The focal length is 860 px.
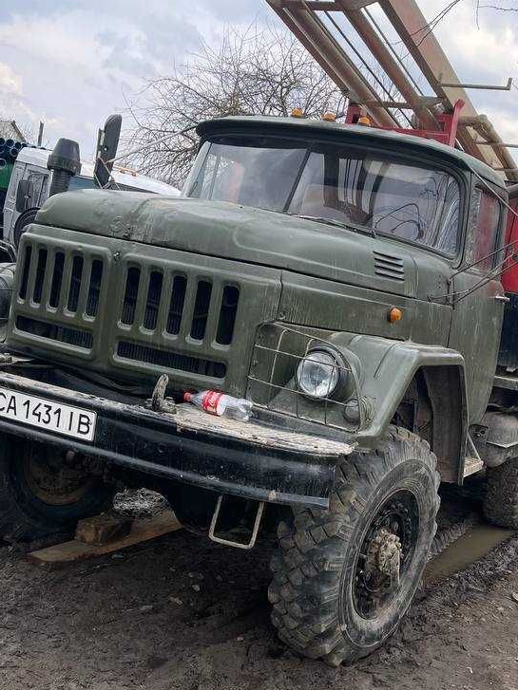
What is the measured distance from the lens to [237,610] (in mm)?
4371

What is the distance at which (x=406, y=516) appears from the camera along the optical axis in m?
4.11

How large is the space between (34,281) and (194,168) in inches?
57.6

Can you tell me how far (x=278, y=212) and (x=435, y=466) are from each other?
5.09 ft

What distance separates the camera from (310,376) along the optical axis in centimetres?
356

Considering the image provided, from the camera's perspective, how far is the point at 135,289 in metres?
3.87

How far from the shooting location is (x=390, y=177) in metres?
4.69

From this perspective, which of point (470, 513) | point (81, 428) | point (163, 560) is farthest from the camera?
point (470, 513)

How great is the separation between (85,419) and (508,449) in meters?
3.59

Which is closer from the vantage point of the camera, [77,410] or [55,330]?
[77,410]

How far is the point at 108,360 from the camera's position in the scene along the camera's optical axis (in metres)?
3.91

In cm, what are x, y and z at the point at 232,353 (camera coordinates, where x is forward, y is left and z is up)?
(363, 11, -4)

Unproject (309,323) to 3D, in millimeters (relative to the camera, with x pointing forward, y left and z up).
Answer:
(3789, -221, 93)

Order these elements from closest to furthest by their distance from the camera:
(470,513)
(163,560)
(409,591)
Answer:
(409,591)
(163,560)
(470,513)

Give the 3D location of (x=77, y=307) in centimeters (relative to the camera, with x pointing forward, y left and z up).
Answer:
(401, 82, 16)

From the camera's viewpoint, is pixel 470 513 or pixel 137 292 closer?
pixel 137 292

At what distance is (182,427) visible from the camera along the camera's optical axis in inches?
127

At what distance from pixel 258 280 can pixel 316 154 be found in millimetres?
1361

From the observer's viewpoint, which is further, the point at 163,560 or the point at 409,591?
the point at 163,560

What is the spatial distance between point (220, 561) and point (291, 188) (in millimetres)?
2159

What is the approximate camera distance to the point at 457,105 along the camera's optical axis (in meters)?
6.33

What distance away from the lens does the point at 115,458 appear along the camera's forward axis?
3406 mm

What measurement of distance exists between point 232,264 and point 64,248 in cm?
84
